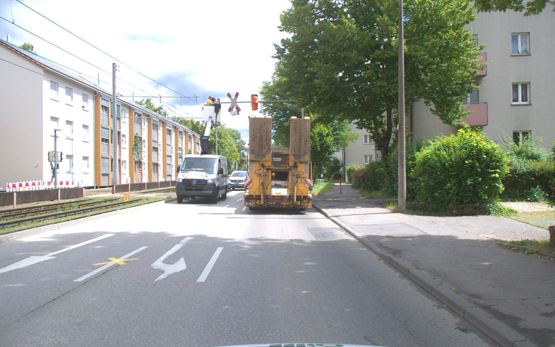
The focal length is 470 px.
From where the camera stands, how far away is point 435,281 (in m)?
6.28

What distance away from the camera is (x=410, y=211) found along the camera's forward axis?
1614 cm

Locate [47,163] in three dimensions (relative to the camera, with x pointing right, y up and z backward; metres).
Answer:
(-17.29, 0.48, -34.46)

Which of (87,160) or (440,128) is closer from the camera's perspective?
(440,128)

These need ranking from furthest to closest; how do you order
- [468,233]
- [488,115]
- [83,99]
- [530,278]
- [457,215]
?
[83,99] > [488,115] > [457,215] > [468,233] > [530,278]

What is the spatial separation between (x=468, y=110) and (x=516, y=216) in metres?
12.5

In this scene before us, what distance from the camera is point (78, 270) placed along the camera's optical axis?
7.35 m

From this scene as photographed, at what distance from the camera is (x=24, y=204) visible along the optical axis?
2176 centimetres

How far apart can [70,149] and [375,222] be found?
31.7 m

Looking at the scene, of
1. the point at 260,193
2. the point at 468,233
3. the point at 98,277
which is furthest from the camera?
the point at 260,193

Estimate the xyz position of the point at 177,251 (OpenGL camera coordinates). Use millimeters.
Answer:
(-2057, -1517, -9174)

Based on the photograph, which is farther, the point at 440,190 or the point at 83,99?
the point at 83,99

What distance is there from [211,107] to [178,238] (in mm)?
20287

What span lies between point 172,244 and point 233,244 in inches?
51.3

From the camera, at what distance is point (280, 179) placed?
83.1 ft

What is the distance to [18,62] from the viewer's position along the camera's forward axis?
3411cm

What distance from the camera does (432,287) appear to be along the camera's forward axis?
622cm

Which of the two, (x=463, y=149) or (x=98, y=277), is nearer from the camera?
(x=98, y=277)

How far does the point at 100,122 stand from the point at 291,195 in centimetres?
3136

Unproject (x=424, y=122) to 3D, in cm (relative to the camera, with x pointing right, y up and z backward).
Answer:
(812, 264, -2665)

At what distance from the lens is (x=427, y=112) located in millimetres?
26643

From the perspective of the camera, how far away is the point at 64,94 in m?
37.1

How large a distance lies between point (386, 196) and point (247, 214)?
9.32 metres
